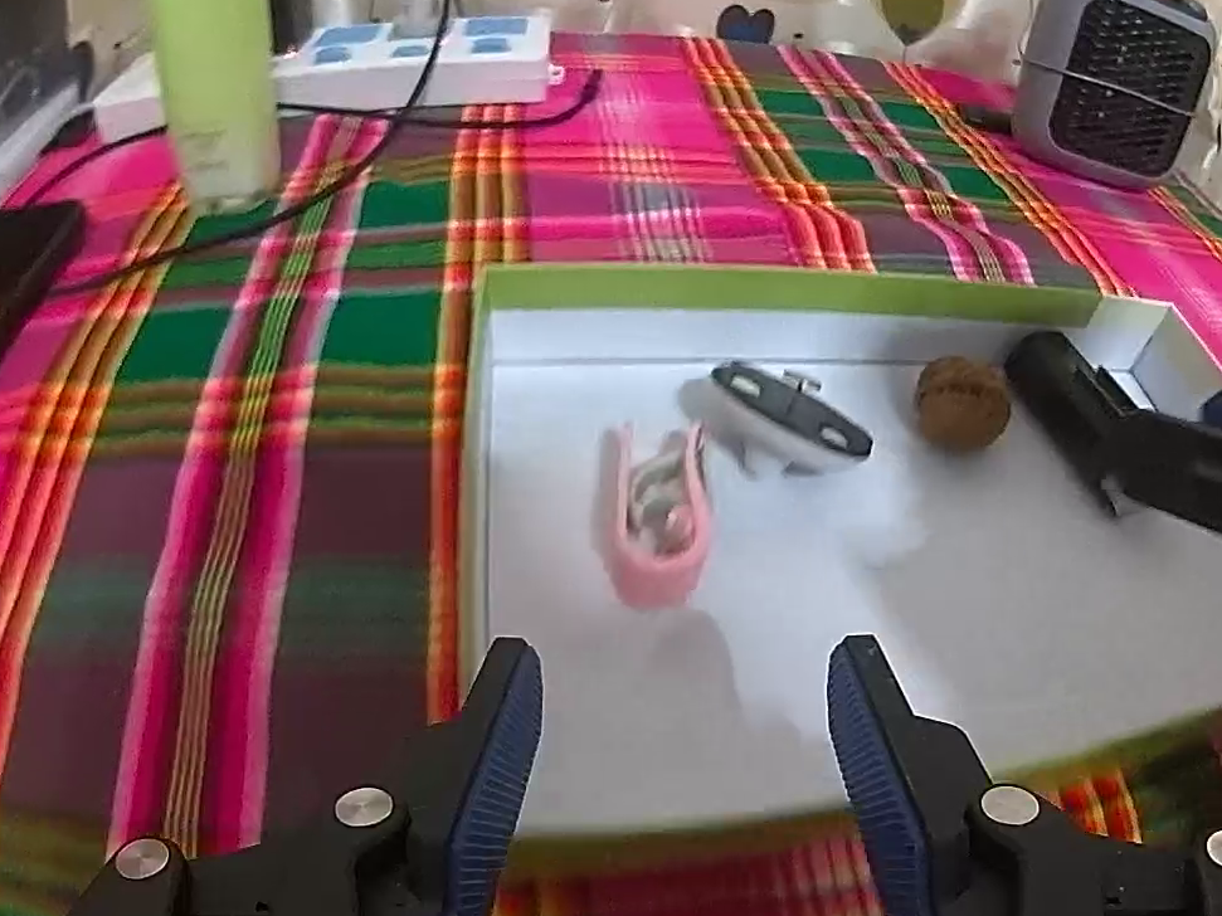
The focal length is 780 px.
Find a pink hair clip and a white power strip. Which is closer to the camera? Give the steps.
Pink hair clip: at (658, 508), depth ~ 17.6 cm
White power strip: at (497, 54), depth ~ 33.4 cm
Compare the depths: 17.6 < 33.4
Closer: pink hair clip
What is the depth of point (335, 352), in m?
0.217
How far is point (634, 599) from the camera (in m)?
0.174
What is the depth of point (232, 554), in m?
0.170
